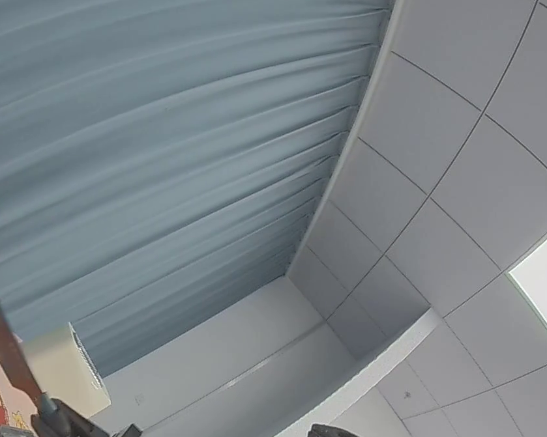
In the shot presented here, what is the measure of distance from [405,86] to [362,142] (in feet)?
1.527

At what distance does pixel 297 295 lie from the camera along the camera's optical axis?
3.363 meters

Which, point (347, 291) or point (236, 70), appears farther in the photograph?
point (347, 291)

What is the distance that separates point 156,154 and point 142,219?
0.346m

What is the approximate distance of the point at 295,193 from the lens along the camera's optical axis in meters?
2.364

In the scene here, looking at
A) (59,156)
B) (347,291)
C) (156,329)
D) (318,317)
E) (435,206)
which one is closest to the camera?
(59,156)

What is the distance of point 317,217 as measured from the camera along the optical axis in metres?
2.808

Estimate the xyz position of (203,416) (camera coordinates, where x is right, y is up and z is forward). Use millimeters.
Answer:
(-483, -1621, 2493)

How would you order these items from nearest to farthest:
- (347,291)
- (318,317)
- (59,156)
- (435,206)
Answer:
1. (59,156)
2. (435,206)
3. (347,291)
4. (318,317)

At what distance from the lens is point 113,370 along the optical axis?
2398 millimetres

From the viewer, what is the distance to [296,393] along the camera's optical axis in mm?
2818

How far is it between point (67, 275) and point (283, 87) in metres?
1.314

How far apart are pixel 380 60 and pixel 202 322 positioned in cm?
239.2

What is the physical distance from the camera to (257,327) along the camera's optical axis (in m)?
3.068

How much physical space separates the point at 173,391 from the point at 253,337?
869 millimetres

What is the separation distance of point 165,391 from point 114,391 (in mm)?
443

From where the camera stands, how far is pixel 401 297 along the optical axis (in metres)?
2.492

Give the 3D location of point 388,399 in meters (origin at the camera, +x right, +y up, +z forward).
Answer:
(1.138, -1.562, 2.953)

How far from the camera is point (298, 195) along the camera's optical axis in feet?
7.910

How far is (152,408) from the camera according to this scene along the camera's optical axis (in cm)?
240.7

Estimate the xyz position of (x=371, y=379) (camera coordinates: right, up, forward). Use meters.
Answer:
(0.613, -0.885, 1.908)

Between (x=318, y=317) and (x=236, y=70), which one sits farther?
(x=318, y=317)

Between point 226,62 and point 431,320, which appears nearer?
point 226,62
